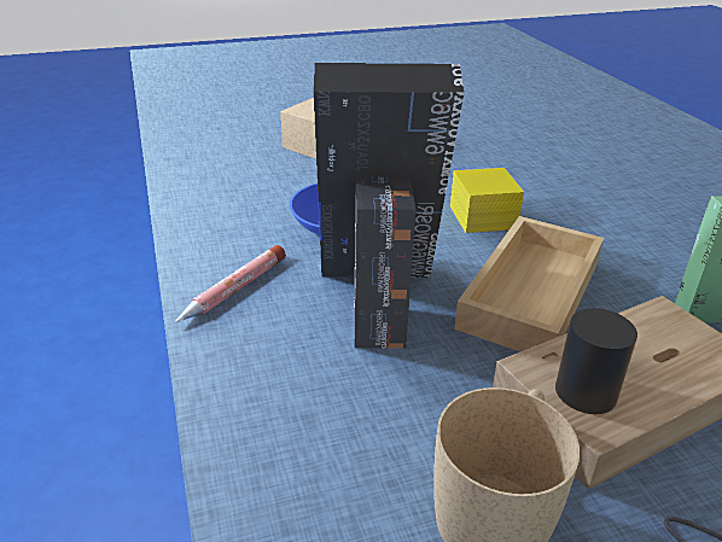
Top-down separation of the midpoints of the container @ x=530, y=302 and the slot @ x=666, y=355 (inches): 6
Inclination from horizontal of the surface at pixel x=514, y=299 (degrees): 0
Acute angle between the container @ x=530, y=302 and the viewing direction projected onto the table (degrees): 28
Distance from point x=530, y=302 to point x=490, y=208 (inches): 6
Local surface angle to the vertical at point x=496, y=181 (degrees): 90
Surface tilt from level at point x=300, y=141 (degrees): 90
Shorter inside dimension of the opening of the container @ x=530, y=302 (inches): 3
